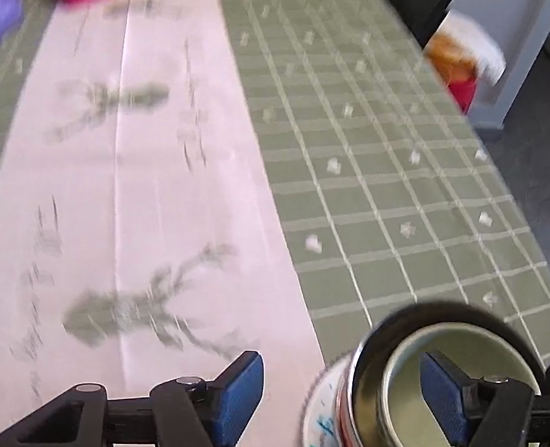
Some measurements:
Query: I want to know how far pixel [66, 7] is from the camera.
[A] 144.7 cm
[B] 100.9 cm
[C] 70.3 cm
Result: C
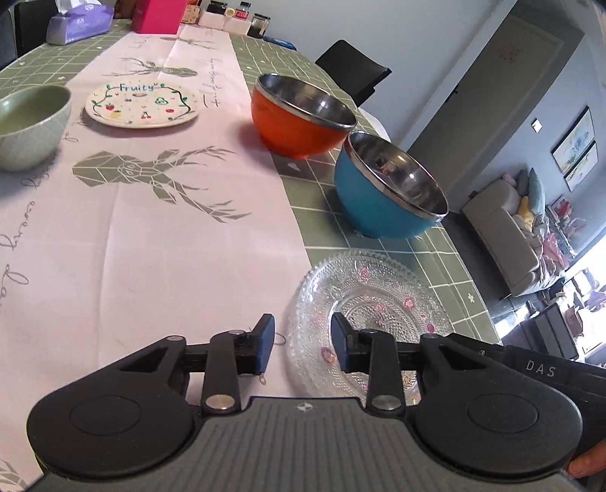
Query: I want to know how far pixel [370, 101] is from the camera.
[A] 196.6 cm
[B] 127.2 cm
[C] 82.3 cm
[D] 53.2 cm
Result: B
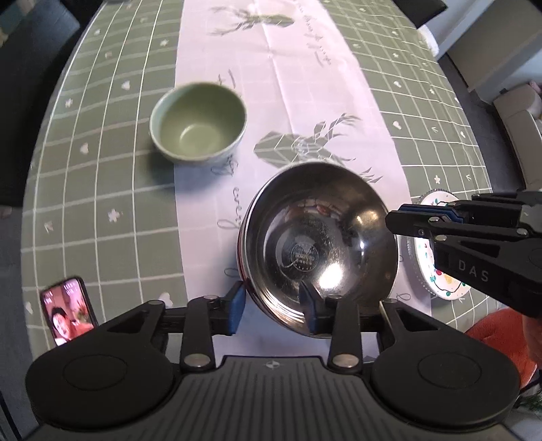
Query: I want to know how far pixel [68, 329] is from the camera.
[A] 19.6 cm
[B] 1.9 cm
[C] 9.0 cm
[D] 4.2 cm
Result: A
